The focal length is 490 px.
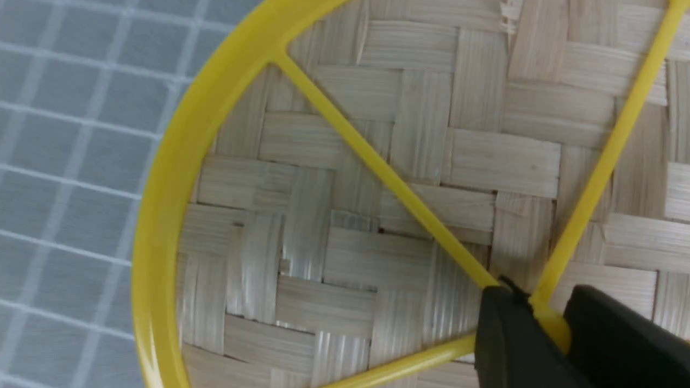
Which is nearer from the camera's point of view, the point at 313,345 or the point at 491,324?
the point at 491,324

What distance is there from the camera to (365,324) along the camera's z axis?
13.4 cm

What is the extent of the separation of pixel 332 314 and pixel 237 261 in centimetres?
3.2

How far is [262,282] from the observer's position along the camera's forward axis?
14.0 centimetres

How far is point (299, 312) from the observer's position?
13.7 centimetres

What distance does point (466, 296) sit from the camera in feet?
0.43

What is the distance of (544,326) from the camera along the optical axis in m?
0.11

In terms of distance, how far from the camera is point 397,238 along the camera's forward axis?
13.6 centimetres

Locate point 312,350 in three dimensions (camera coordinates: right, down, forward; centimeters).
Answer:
(-0.9, 4.3, 13.5)

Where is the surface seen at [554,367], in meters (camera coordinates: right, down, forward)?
(0.036, 0.030, 0.085)

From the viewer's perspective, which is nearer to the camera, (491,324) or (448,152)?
(491,324)

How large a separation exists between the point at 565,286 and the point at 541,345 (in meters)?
0.04

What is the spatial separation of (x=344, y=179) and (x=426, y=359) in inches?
2.11

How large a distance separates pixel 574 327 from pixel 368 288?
5.3 centimetres

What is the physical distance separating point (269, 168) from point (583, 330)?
3.57 inches

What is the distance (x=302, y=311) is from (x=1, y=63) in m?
0.26

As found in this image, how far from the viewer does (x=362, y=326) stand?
0.440 feet

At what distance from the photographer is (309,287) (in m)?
0.14

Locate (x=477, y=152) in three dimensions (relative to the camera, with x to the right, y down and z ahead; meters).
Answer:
(0.036, -0.011, 0.135)

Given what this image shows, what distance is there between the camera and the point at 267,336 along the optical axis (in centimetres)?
13.8

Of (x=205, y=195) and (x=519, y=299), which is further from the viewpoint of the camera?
(x=205, y=195)
